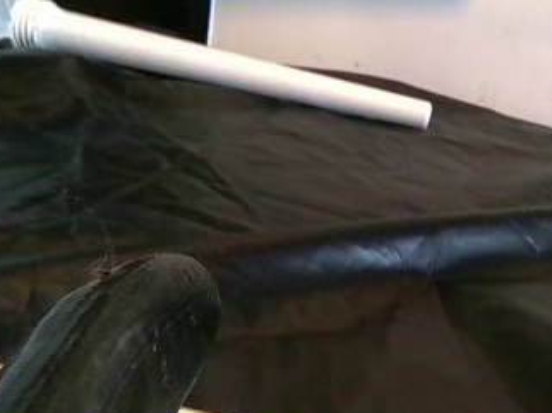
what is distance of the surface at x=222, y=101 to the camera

565 mm

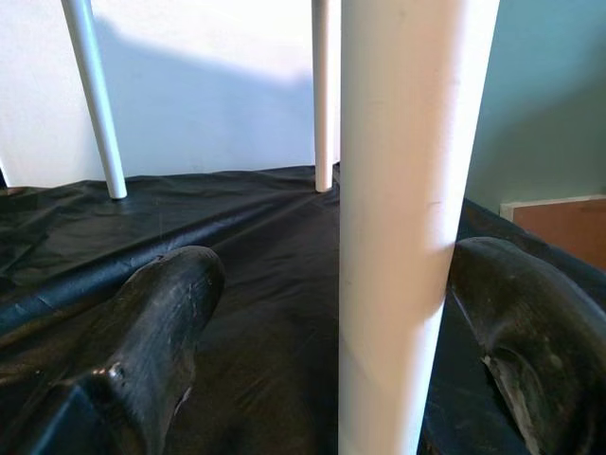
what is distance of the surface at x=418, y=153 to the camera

79 mm

